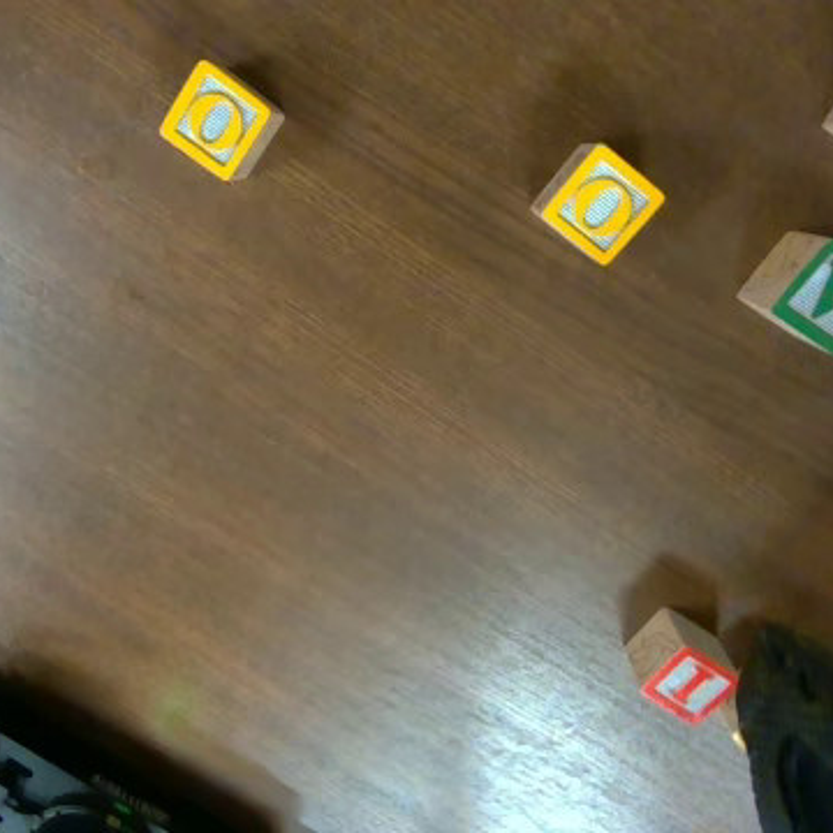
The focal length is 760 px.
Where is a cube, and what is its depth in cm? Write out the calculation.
Pixel: (220, 123)
Edge pixels: (179, 96), (262, 151)
Apparent span = sqrt((262 - 179)^2 + (151 - 96)^2) = 100 px
Real span: about 3.4 cm
Distance from the camera = focal length * real span / apparent span = 760 * 3.4 / 100 = 25.8 cm
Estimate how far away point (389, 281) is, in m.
0.305
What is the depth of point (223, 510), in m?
0.349
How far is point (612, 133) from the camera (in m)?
0.276
